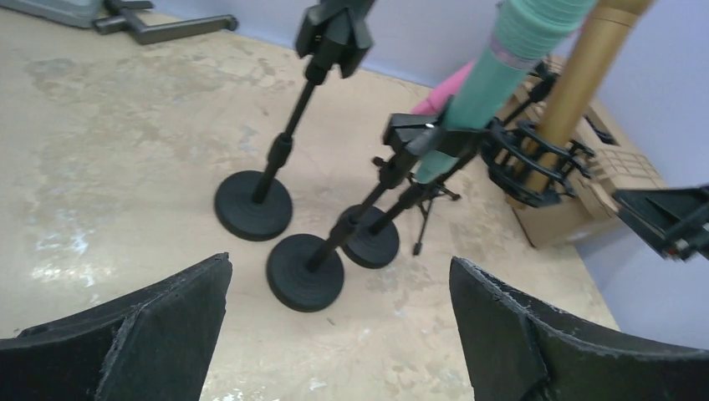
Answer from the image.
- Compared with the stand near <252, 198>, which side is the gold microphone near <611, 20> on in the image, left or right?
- Right
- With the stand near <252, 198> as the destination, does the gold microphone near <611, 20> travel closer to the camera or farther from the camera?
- Farther
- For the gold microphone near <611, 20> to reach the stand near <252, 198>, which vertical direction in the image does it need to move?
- Down
